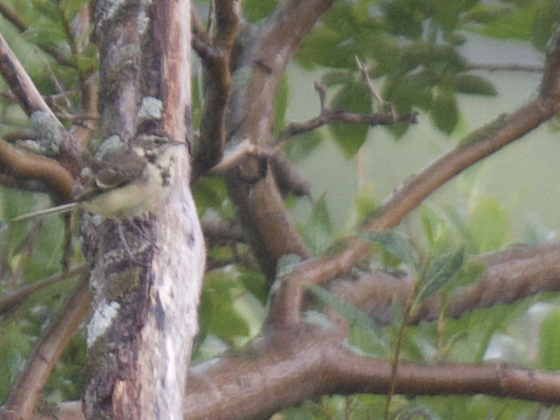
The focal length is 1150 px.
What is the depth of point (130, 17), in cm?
98.8
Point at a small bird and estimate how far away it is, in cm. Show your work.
Location: (123, 178)
Edge pixels: (12, 221), (179, 143)
Apparent span = √((179 − 12)² + (221 − 143)²) = 184 px
True span ≈ 15.1 cm
Distance = focal length × true span / apparent span = 1150 × 15.1 / 184 = 94.4 cm
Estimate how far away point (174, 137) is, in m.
0.934
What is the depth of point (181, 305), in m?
0.830
